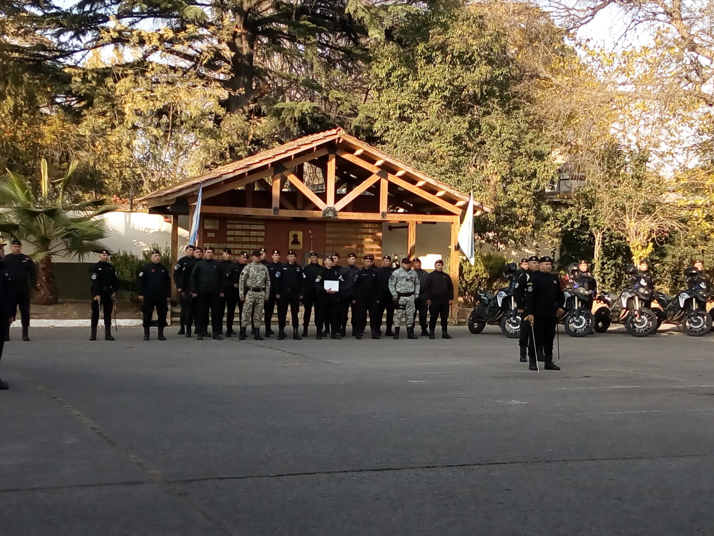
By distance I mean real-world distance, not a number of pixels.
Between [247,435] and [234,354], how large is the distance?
622cm

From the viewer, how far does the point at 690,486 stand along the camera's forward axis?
578cm

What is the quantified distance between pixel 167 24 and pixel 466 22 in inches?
376

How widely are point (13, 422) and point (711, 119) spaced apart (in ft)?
64.1

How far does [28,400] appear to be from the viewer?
27.6ft

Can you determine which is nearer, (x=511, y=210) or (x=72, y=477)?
(x=72, y=477)

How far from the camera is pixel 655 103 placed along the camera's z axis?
21.6 m

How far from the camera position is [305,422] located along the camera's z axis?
25.1ft

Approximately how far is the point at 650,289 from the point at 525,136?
835 centimetres

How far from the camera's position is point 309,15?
1083 inches

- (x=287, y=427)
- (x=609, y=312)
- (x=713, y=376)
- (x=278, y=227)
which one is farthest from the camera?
(x=278, y=227)

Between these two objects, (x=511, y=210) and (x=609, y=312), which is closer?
(x=609, y=312)

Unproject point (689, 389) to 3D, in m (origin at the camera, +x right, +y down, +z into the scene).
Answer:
(4.23, 1.54, 10.35)

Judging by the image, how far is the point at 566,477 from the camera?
19.5ft

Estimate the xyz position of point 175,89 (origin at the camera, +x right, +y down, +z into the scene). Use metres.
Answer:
(-5.31, -5.22, 23.81)

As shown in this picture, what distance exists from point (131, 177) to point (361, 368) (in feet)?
51.3

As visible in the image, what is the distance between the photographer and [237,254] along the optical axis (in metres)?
22.4

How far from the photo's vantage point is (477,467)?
6160 mm

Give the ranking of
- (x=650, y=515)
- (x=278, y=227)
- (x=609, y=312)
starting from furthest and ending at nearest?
(x=278, y=227) → (x=609, y=312) → (x=650, y=515)

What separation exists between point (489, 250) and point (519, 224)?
227 centimetres

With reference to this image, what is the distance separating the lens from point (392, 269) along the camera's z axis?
57.8ft

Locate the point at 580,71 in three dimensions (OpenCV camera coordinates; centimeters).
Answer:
(706, -620, 2569)

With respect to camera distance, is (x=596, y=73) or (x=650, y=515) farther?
(x=596, y=73)
